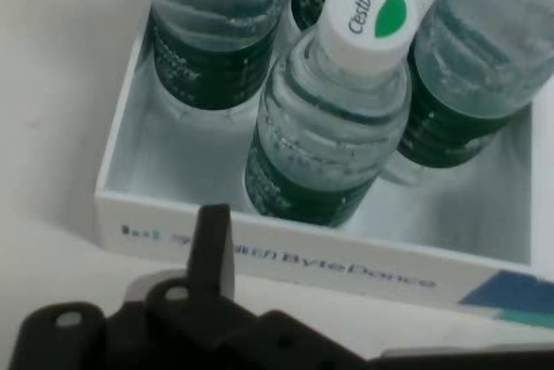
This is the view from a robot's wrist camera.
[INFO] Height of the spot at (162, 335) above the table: 11 in.
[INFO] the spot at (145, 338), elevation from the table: 11 in.
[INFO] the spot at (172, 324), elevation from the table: 11 in.
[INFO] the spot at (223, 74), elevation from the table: 3 in.
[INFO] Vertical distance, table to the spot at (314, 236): 3 in.
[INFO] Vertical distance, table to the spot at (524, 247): 3 in.
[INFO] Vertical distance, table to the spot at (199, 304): 11 in.
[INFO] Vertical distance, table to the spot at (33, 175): 0 in.
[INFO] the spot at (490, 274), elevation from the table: 3 in.
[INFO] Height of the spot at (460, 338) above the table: 0 in.
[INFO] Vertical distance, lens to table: 16 in.
